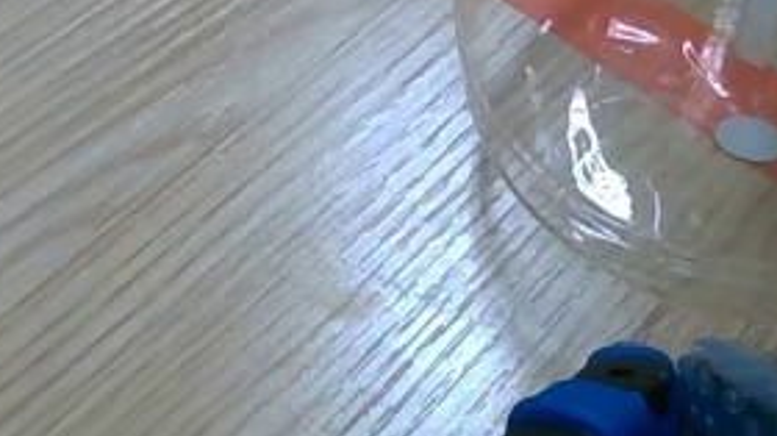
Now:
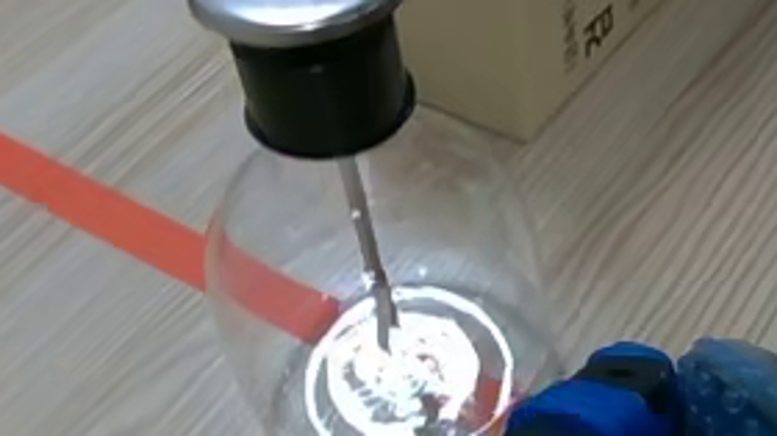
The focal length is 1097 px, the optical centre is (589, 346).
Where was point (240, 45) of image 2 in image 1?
out of view
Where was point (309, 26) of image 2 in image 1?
out of view
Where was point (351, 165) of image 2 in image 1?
out of view
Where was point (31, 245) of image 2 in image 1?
out of view
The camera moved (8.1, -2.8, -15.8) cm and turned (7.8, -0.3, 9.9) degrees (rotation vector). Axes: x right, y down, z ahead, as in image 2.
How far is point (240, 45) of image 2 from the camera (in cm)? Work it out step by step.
In image 1: out of view, so can't triangulate
Depth ≈ 23.5 cm
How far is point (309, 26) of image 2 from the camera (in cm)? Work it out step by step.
In image 1: out of view, so can't triangulate
Depth ≈ 22.0 cm
